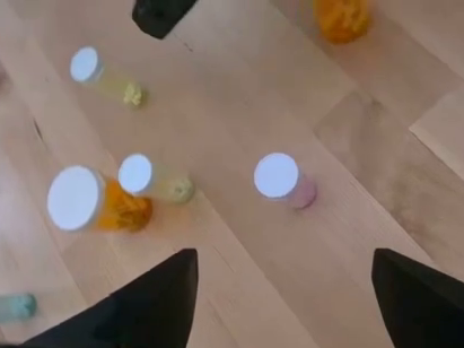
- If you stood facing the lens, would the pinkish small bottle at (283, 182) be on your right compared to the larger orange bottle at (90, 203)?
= no
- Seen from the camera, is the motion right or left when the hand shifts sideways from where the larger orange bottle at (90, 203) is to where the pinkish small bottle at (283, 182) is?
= right
